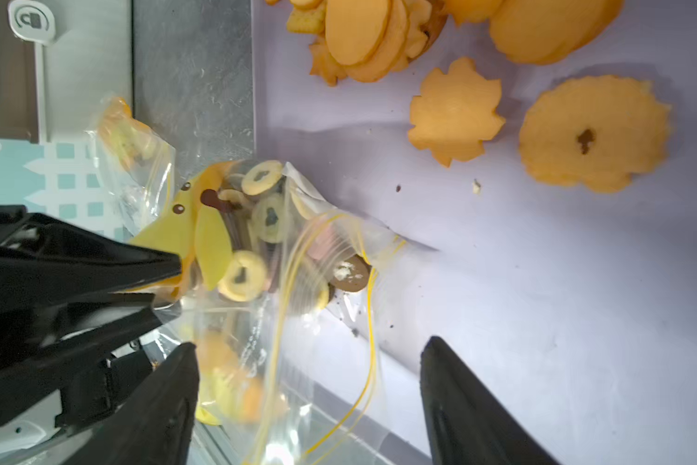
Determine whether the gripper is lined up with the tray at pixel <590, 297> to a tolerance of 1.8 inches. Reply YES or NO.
NO
